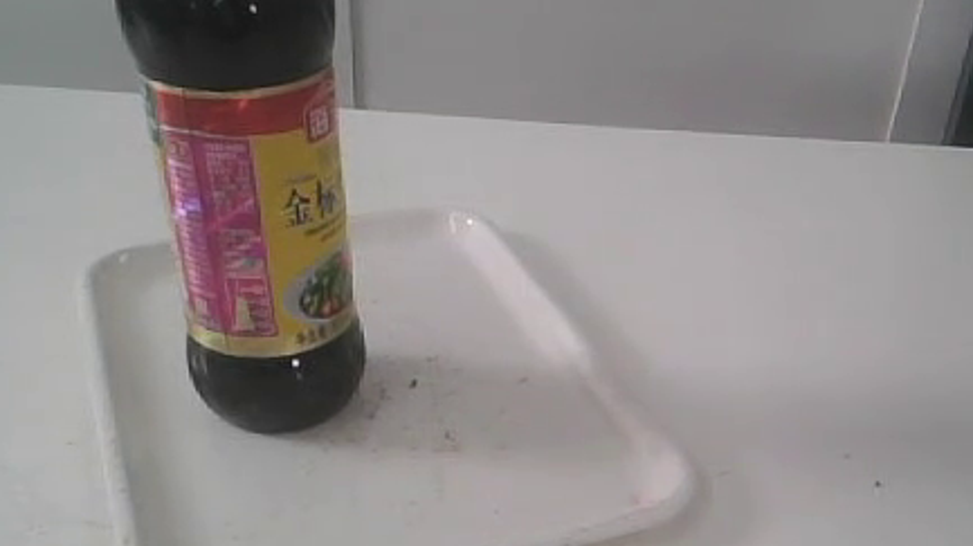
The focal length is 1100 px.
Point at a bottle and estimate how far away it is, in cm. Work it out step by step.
Location: (225, 21)
Endpoints: (166, 190), (341, 175)
Span in the image = √((341 - 166)² + (190 - 175)²) = 176 px
True span ≈ 5.4 cm
Distance from the camera = focal length · true span / span in the image = 1100 · 5.4 / 176 = 33.8 cm
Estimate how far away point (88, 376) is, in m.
0.431
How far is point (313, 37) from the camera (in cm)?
33.6
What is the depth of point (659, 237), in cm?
57.4
